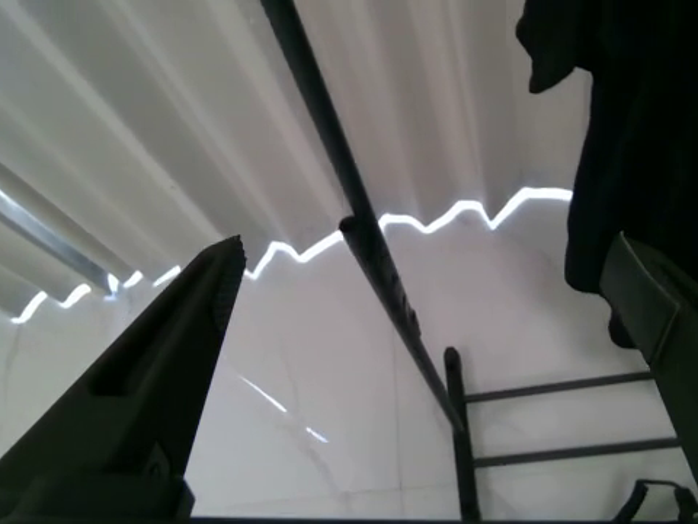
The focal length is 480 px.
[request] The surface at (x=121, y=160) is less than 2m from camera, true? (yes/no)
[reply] Yes
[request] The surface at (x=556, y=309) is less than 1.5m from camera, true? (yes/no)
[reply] Yes
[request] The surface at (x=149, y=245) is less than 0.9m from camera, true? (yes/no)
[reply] No
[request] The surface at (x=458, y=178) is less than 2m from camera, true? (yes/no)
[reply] Yes
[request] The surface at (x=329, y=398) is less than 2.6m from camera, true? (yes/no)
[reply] Yes
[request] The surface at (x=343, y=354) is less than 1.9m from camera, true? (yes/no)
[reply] Yes
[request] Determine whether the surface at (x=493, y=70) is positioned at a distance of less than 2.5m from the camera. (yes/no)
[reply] Yes
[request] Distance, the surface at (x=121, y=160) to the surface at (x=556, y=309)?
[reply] Roughly 1.15m
